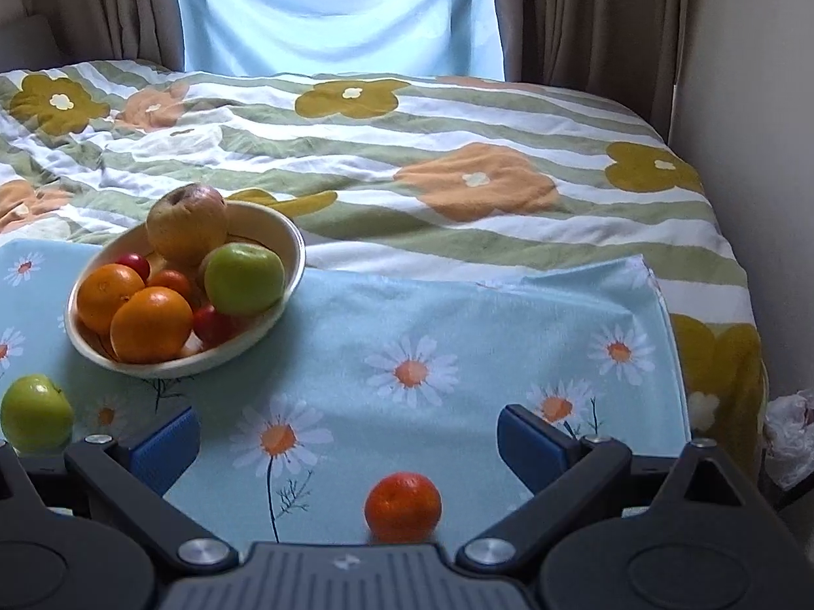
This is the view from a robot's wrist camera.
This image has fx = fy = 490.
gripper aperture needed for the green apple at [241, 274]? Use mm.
Roughly 53mm.
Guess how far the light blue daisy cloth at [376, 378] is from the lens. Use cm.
Roughly 31.7cm from the viewpoint.
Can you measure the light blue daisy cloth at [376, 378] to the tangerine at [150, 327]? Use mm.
Around 151mm, point to point.
